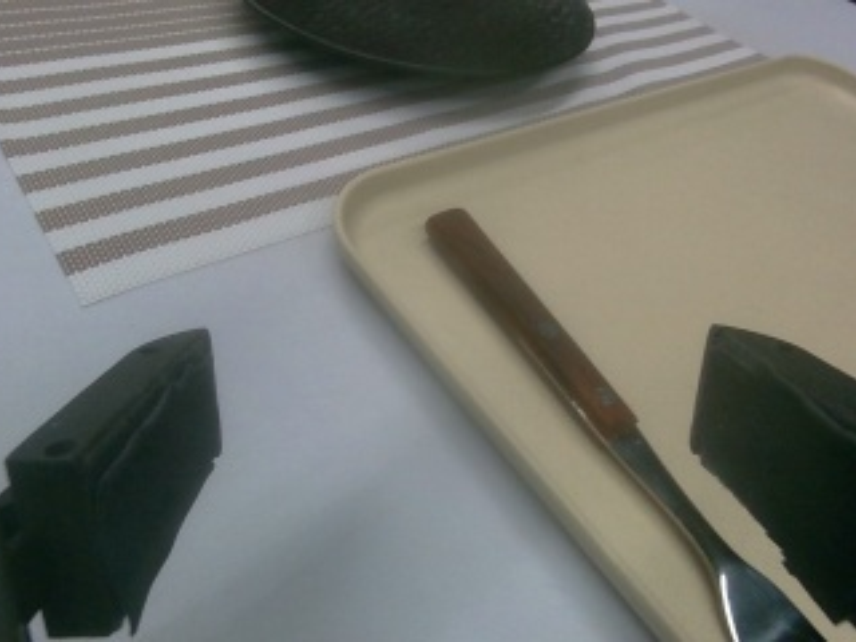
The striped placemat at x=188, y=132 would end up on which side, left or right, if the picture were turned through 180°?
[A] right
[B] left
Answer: [A] right
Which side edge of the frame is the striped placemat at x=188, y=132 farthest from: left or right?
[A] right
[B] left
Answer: [A] right
